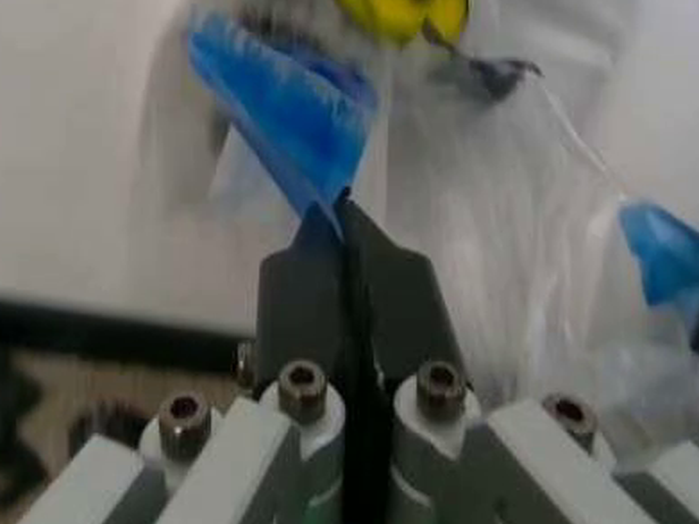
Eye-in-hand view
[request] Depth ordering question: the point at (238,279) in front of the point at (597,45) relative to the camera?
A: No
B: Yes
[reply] A
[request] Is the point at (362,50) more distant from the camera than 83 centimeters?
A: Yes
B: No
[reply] B
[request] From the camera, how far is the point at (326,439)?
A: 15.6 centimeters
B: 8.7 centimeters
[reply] B
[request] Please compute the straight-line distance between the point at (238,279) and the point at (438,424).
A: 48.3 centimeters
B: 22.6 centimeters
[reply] A
